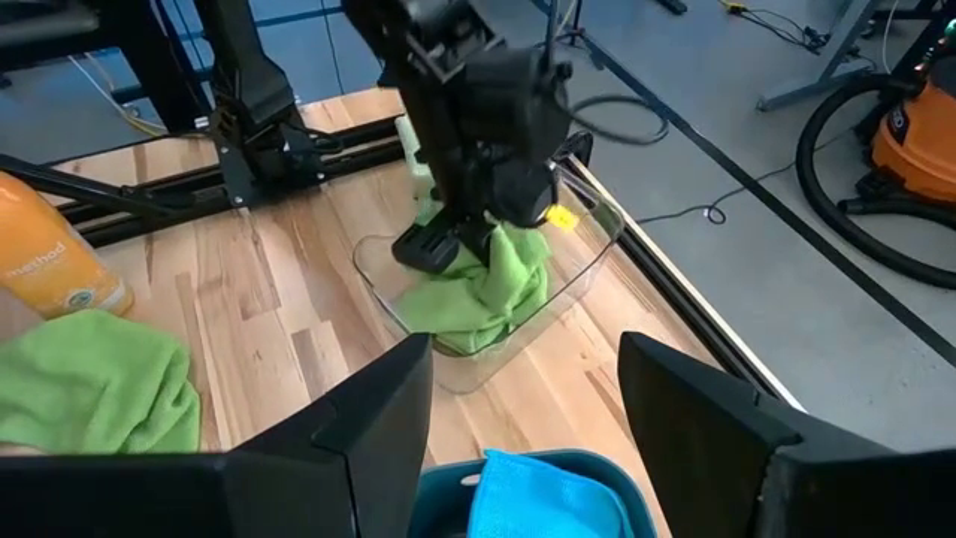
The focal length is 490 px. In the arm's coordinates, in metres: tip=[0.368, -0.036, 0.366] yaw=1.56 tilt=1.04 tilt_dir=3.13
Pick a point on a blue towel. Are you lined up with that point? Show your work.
Blue towel: pixel (535, 499)
Spot straight below the gripper: below the image
Offset right in the image: about 0.026 m
Offset up in the image: about 0.035 m
Image right, in the arm's axes = (cos(yaw), sin(yaw)) = (cos(1.56), sin(1.56)) = (0.011, 1.000)
Image up, in the arm's axes = (-sin(yaw), cos(yaw)) = (-1.000, 0.011)
Move = offset right * image right + offset up * image up = 0.026 * (0.011, 1.000) + 0.035 * (-1.000, 0.011) = (-0.035, 0.026) m
Goal = tip + move = (0.368, -0.036) + (-0.035, 0.026) = (0.333, -0.010) m
Distance to move = sqrt((-0.035)^2 + 0.026^2) = 0.044 m
Lined up (within 0.02 m)? 0.044 >= 0.02, so no
